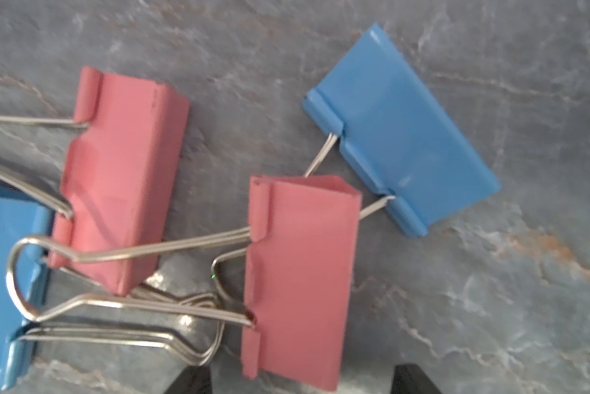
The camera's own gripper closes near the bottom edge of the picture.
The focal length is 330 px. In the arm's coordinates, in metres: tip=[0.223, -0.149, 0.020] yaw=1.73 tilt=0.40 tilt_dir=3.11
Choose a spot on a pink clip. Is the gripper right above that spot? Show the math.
Pink clip: at (303, 210)
Where the gripper would land: (292, 359)
Error right in the picture ≈ 0.002 m
Error up in the picture ≈ 0.047 m
Picture right, in the arm's axes = (cos(yaw), sin(yaw)) = (cos(1.73), sin(1.73)) = (-0.159, 0.987)
Picture up, in the arm's axes = (-sin(yaw), cos(yaw)) = (-0.987, -0.159)
Move = error right × picture right + error up × picture up = 0.002 × (-0.159, 0.987) + 0.047 × (-0.987, -0.159) = (-0.047, -0.005) m
Target = tip + move = (0.223, -0.149) + (-0.047, -0.005) = (0.176, -0.154) m
Length of the move = √((-0.047)² + (-0.005)²) = 0.047 m
Lined up (within 0.02 m)? 0.047 ≥ 0.02, so no
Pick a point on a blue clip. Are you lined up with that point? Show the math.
Blue clip: at (407, 149)
Where the gripper would land: (292, 359)
Error right in the picture ≈ 0.031 m
Error up in the picture ≈ 0.062 m
Picture right, in the arm's axes = (cos(yaw), sin(yaw)) = (cos(1.73), sin(1.73)) = (-0.159, 0.987)
Picture up, in the arm's axes = (-sin(yaw), cos(yaw)) = (-0.987, -0.159)
Move = error right × picture right + error up × picture up = 0.031 × (-0.159, 0.987) + 0.062 × (-0.987, -0.159) = (-0.066, 0.021) m
Target = tip + move = (0.223, -0.149) + (-0.066, 0.021) = (0.157, -0.128) m
Length of the move = √((-0.066)² + 0.021²) = 0.069 m
Lined up (within 0.02 m)? 0.069 ≥ 0.02, so no
